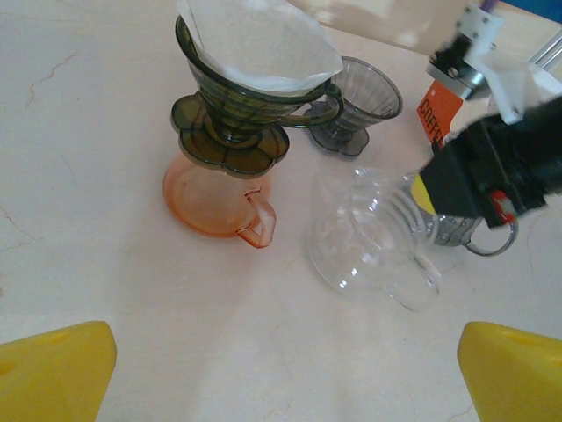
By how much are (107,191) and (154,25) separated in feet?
0.918

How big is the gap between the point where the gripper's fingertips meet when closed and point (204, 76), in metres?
0.160

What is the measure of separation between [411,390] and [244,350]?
15.9 centimetres

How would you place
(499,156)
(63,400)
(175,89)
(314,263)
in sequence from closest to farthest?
(63,400), (499,156), (314,263), (175,89)

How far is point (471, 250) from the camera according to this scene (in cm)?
43.5

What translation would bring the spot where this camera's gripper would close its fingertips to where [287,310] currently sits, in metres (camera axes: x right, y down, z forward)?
(0.004, 0.056, 0.219)

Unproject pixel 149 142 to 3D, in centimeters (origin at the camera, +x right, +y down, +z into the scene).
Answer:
(-13.7, -7.1, 35.9)

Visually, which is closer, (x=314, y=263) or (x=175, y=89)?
(x=314, y=263)

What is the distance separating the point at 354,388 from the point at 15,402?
0.285 meters

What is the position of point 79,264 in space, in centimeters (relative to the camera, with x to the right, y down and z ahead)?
(-16.1, 4.3, 27.3)

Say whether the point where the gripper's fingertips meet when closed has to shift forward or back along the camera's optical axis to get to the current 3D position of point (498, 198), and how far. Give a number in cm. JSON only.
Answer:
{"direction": "forward", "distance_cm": 11.5}

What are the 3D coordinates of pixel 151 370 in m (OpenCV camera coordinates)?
(-0.095, 0.117, 0.252)

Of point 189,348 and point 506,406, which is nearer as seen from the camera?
point 506,406

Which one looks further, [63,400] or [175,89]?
[175,89]

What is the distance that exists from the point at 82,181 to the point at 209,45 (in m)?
0.185

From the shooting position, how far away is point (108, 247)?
288mm

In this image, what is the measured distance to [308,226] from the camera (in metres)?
0.372

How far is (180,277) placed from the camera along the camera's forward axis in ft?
0.971

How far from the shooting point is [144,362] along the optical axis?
0.829ft

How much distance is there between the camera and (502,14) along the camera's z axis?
2.294ft

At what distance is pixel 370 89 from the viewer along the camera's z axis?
44.3 cm

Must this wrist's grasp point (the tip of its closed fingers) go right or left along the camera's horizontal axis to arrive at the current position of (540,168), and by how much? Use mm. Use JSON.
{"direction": "right", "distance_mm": 150}

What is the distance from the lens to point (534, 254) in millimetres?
482

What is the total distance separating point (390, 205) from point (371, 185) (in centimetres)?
3.5

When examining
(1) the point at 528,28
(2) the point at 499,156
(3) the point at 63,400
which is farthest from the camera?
(1) the point at 528,28

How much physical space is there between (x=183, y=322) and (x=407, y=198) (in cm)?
31.9

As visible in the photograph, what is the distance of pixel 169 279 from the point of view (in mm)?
291
